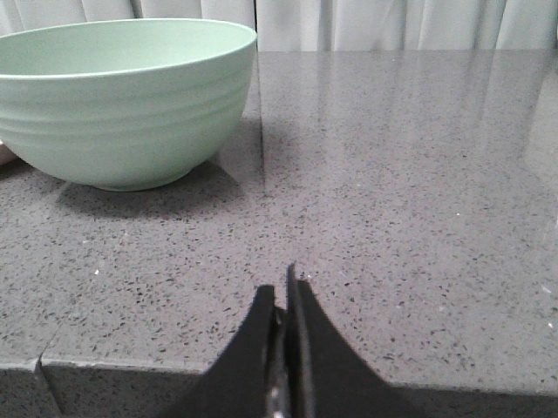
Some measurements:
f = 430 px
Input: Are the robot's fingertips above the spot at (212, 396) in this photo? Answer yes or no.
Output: Yes
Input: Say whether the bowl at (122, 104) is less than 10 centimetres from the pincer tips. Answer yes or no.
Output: No
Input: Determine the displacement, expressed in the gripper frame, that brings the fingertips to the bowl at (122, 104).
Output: Left 8.5 centimetres, up 3.8 centimetres, forward 13.2 centimetres
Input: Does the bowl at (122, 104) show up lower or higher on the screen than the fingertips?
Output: Higher
